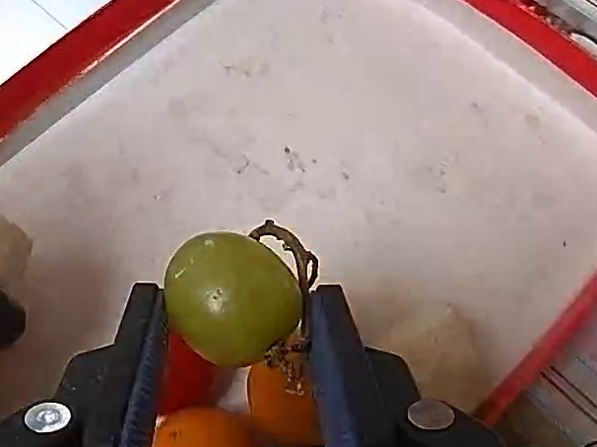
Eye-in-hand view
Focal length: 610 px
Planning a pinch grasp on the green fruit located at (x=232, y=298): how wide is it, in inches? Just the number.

1.0

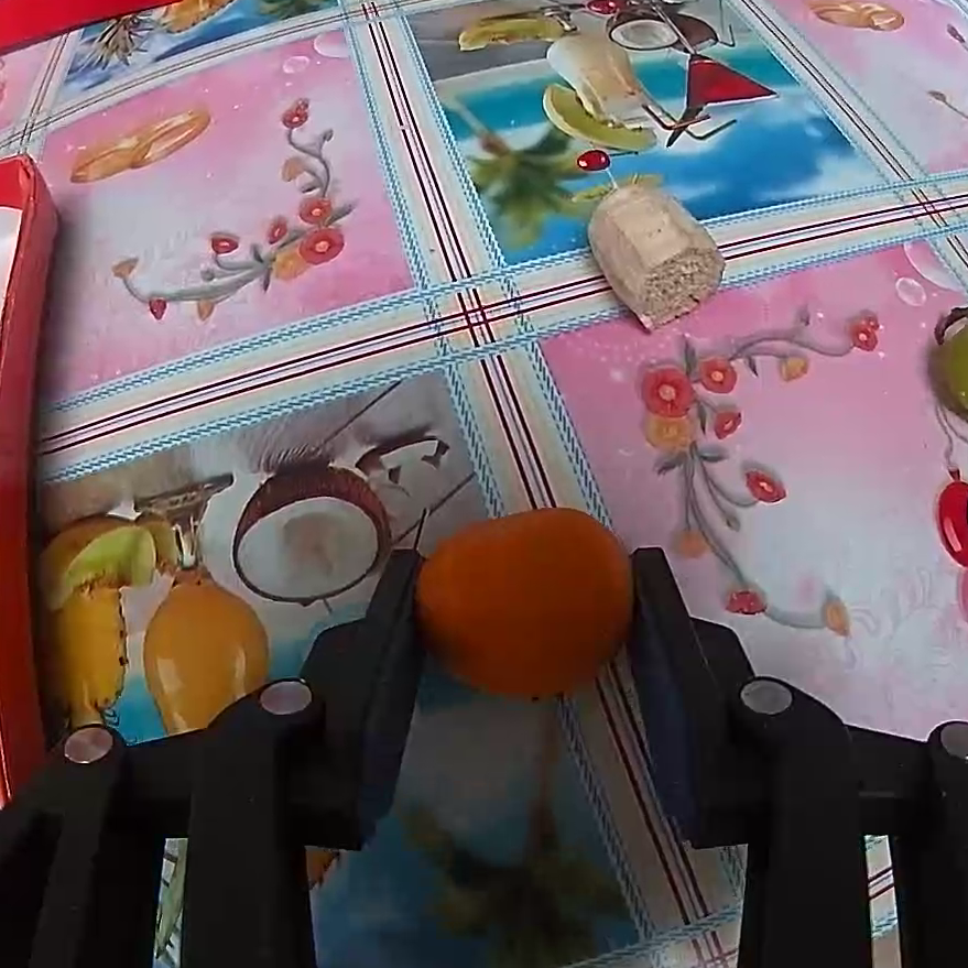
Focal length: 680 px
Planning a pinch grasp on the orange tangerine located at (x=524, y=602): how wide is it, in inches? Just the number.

1.3

